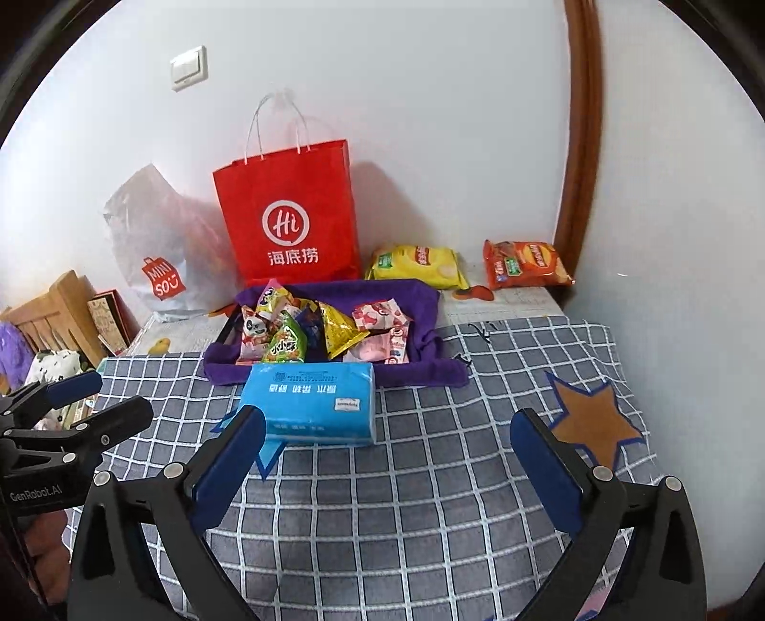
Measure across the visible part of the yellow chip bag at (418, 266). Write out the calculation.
Real size ≈ 16.8 cm
Endpoints: (371, 264), (458, 269)
Size in pixels = √((458 - 371)² + (269 - 264)²) = 87 px
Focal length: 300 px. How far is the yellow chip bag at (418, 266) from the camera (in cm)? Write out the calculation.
Distance from the camera = focal length · real size / size in pixels = 300 · 16.8 / 87 = 57.9 cm
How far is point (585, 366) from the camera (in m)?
0.388
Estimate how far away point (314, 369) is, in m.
0.333
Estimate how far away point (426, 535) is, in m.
0.232
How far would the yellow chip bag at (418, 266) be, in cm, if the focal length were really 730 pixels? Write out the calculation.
Distance from the camera = focal length · real size / size in pixels = 730 · 16.8 / 87 = 141.0 cm
